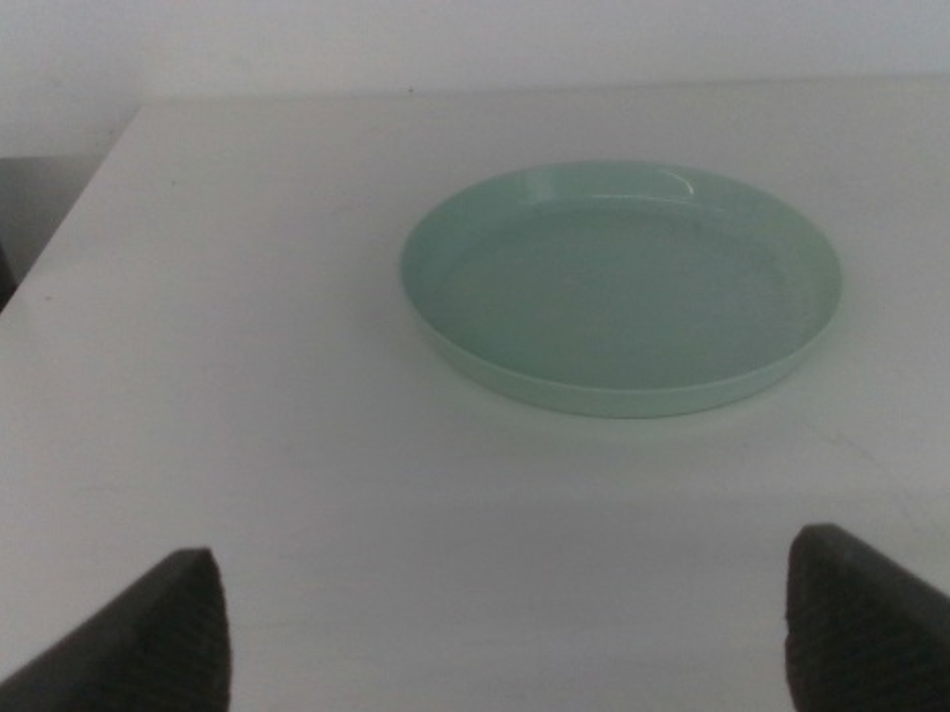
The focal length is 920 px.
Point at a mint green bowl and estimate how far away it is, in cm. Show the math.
Pixel: (623, 285)
Edge pixels: (405, 289), (841, 289)
Size in pixels = 841 − 405 = 436 px
Real size ≈ 18.4 cm
Depth = focal length × real size ÷ size in pixels = 920 × 18.4 ÷ 436 = 38.8 cm
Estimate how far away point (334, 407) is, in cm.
35.6
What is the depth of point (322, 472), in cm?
32.8
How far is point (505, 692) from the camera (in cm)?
25.4
